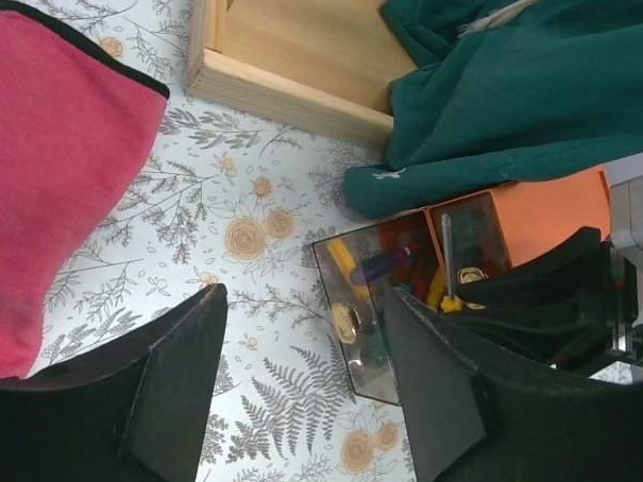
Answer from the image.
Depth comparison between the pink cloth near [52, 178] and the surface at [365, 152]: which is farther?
the surface at [365, 152]
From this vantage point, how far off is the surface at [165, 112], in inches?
13.3 inches
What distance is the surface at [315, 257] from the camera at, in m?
0.415 metres
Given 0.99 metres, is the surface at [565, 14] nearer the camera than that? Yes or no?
yes
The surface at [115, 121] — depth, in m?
0.321 metres
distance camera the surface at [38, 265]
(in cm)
25.3 centimetres
